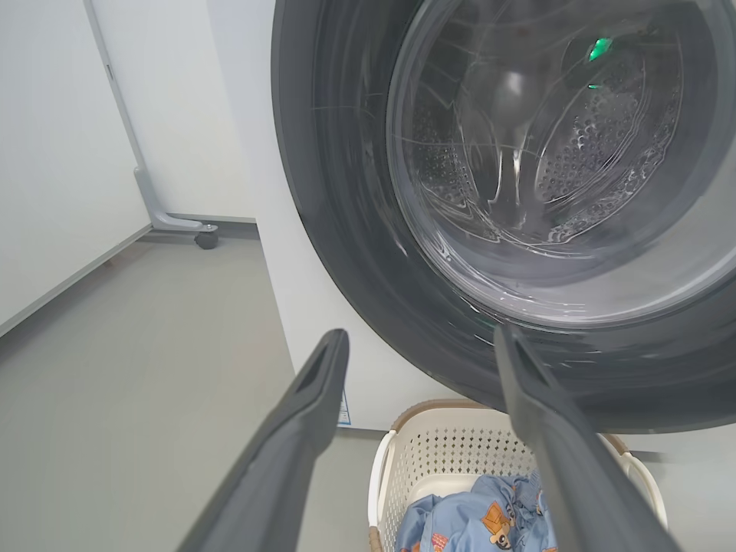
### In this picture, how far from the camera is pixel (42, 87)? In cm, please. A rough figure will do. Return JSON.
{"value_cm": 79}

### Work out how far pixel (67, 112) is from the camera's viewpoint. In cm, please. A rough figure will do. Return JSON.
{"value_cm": 85}

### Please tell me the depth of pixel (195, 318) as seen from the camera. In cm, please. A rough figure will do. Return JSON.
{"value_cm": 85}

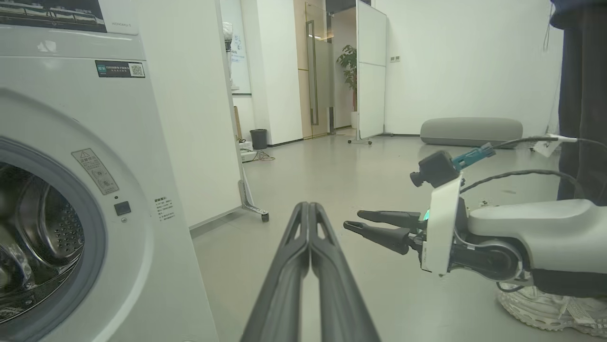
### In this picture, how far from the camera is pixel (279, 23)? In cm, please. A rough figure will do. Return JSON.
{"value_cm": 315}

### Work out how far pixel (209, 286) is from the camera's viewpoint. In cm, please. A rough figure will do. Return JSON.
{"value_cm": 83}

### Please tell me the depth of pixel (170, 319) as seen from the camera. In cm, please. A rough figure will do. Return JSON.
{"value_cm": 47}

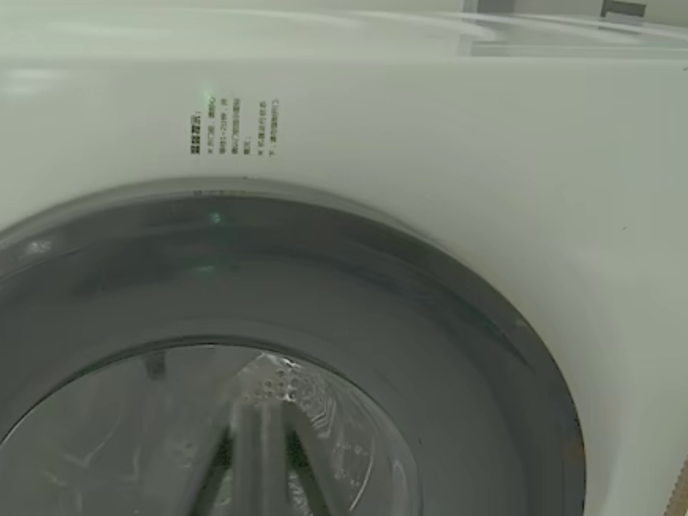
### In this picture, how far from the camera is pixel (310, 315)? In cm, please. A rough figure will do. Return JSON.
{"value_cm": 41}

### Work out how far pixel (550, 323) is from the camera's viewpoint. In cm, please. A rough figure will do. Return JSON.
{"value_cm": 47}

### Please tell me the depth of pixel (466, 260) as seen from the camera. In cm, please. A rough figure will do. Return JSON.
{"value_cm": 45}

